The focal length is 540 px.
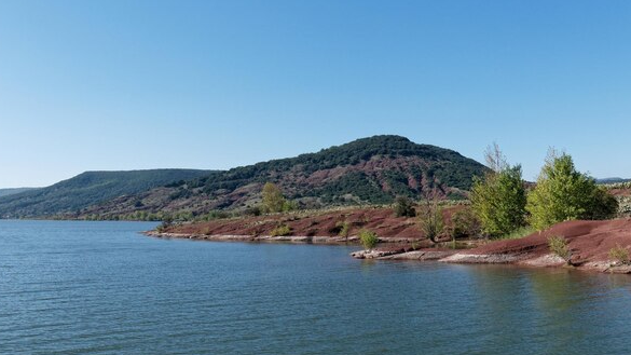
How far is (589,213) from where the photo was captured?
71.3m

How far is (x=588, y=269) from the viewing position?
52.2 meters

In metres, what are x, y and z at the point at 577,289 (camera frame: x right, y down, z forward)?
(19.62, 8.40, 40.51)

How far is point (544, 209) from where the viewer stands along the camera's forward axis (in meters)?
69.1

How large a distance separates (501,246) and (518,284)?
19450mm

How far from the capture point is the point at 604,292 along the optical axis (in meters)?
38.6

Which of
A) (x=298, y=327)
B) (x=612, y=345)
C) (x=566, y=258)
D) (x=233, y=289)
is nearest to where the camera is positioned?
(x=612, y=345)

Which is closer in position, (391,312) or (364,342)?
(364,342)

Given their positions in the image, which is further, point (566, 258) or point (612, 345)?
point (566, 258)

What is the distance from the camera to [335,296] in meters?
40.9

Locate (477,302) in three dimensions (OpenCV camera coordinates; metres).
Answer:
(10.93, 8.45, 36.62)

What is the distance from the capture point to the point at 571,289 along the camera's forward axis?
4061 centimetres

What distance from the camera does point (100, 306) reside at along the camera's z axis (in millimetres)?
37825

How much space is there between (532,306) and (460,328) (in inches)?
319

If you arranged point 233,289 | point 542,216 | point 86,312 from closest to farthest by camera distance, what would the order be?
point 86,312
point 233,289
point 542,216

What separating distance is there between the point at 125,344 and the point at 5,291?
24.0m

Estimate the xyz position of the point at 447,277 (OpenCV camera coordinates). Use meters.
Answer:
(12.02, 9.16, 49.57)

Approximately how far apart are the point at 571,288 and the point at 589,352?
18370 millimetres

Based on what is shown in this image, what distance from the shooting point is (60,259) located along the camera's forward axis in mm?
75803

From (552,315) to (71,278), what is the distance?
1718 inches

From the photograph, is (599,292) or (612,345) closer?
(612,345)

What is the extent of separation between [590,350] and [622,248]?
3106 centimetres

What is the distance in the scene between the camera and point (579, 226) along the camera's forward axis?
200 feet
